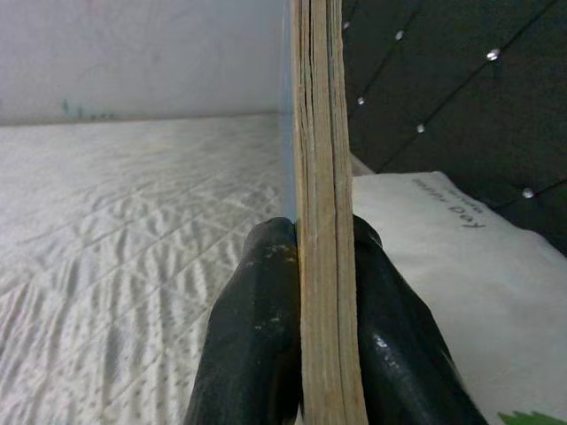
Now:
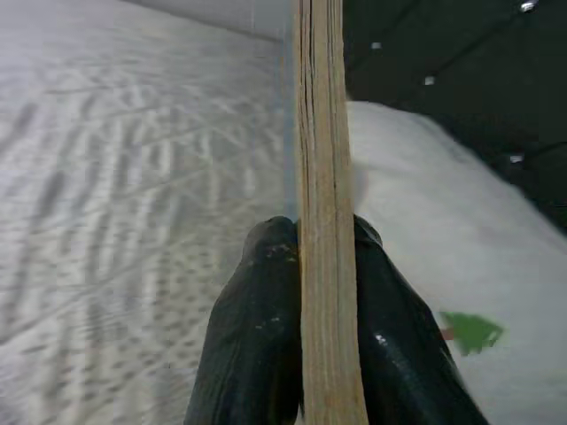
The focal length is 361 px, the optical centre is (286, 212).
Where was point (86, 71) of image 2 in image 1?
[112, 210]
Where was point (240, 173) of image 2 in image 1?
hidden
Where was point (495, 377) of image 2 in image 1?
out of view
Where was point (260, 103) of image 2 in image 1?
[269, 188]
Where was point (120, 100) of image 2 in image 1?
[147, 231]
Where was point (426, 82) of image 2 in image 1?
[418, 130]
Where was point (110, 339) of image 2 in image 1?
out of view
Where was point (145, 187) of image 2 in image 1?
[190, 319]
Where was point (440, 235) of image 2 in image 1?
[474, 322]
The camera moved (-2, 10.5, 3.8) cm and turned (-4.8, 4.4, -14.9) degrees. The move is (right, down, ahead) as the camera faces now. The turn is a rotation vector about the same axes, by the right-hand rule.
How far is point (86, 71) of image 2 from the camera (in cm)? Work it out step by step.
Same point in image 1: (112, 210)
Lens distortion: small
With the camera's turn undone = (112, 210) rotated by (4.8, -4.4, 14.9) degrees = (86, 129)
Disparity in y = 129 - 71 = 58 px
Pixels from centre = 129 - 212 = -83 px
Depth = (focal length * move down - pixels from centre * move ahead) / disparity = (361 * 10.5 - (-83) * 3.8) / 58 = (3790.5 - (-315.4)) / 58 = 4105.9 / 58 = 70.8 cm
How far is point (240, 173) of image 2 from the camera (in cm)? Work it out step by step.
Same point in image 1: hidden, so can't triangulate
Depth: about 60.3 cm
